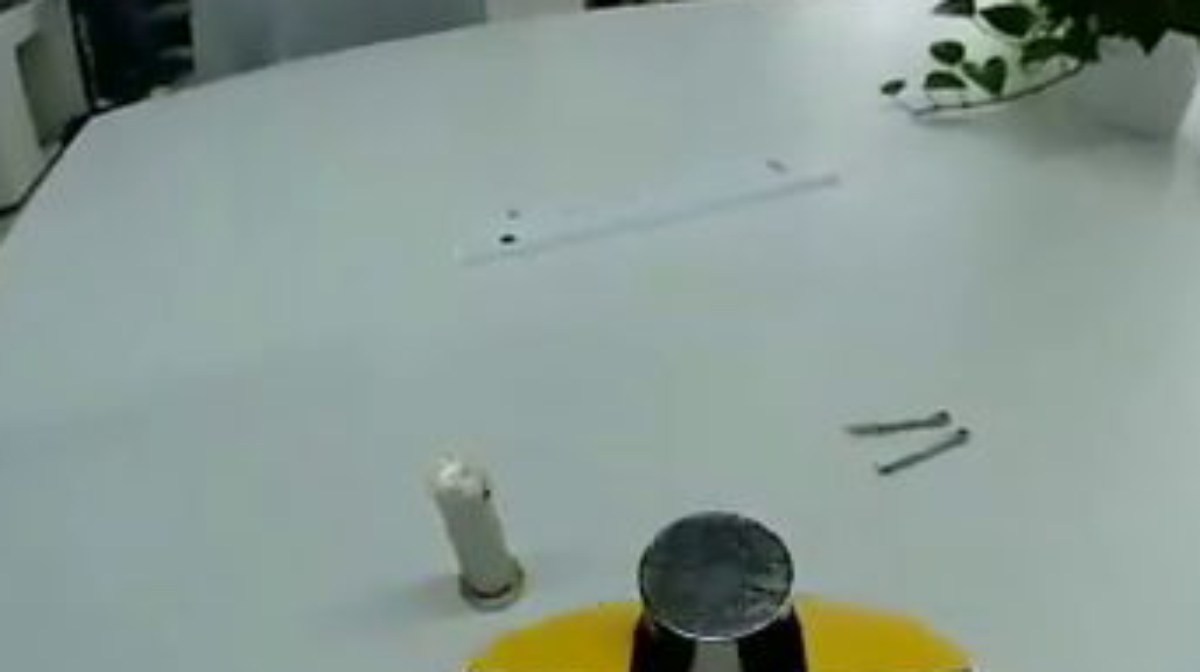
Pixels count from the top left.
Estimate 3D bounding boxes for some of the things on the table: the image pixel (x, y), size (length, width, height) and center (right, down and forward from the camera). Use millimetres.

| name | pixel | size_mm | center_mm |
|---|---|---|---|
| white cylindrical bottle | [491, 575] | [23, 15, 65] | [-45, 75, 261] |

